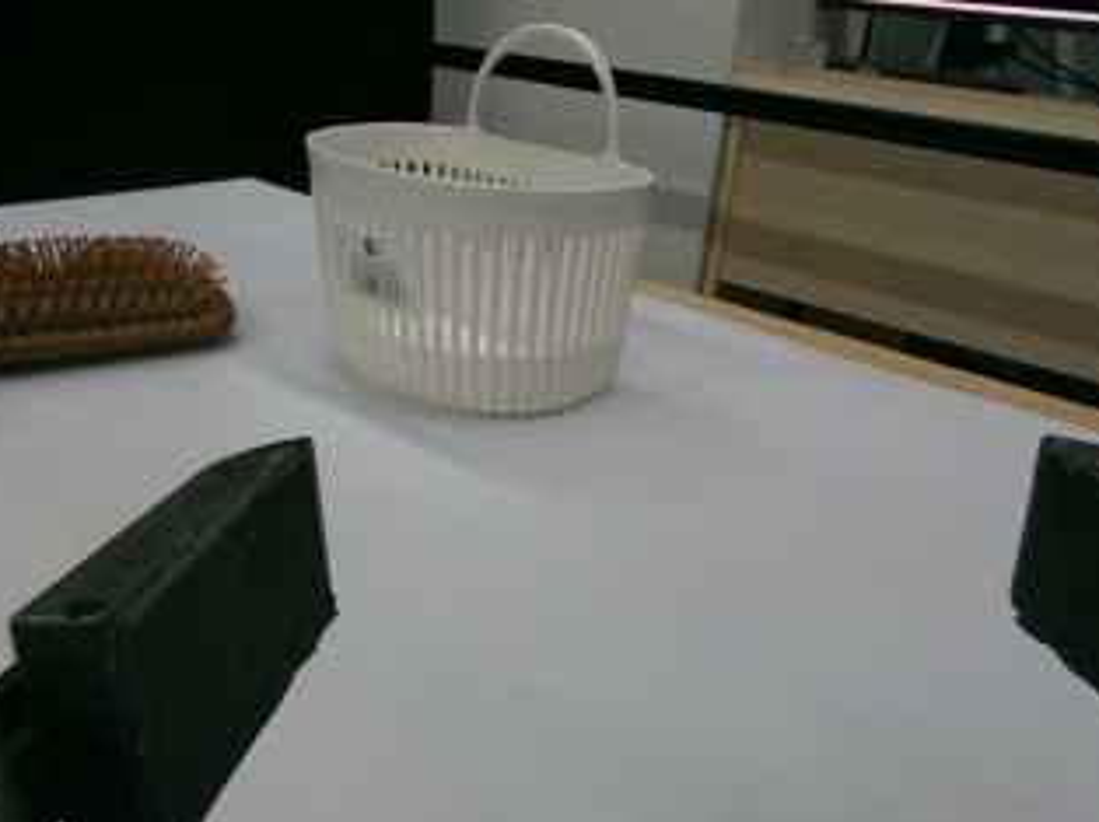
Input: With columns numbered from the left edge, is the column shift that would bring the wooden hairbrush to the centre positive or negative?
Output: Positive.
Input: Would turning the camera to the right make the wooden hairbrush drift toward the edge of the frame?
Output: Yes.
